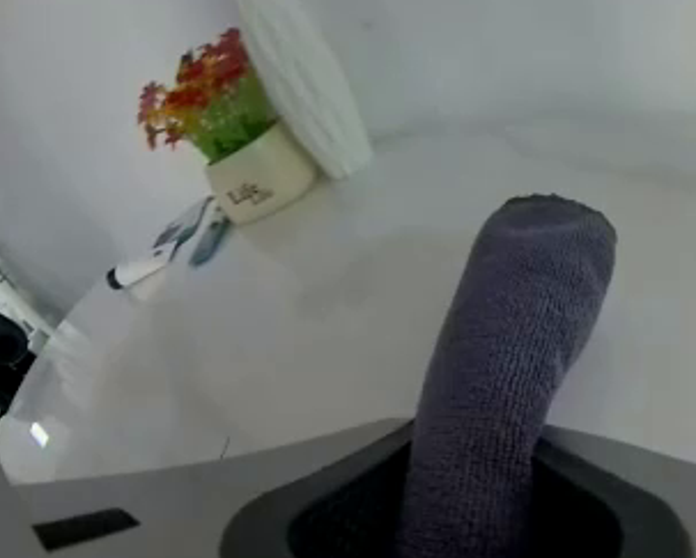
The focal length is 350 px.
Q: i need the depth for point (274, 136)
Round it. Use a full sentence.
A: From the viewpoint of this photo, point (274, 136) is 14 inches away.
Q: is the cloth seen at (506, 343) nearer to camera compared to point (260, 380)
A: yes
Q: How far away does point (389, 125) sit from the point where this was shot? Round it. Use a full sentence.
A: Point (389, 125) lies at roughly 15 inches from the camera.
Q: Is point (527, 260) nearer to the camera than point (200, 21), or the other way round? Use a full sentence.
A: Of point (527, 260) and point (200, 21), the one nearer the lens is point (527, 260).
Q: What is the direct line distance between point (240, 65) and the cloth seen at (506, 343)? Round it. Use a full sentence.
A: Measured in 3D, the distance from point (240, 65) to the cloth seen at (506, 343) is 14 inches.
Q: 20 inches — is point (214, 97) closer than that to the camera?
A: yes
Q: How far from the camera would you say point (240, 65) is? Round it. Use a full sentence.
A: The estimated depth of point (240, 65) from the camera is 13 inches.
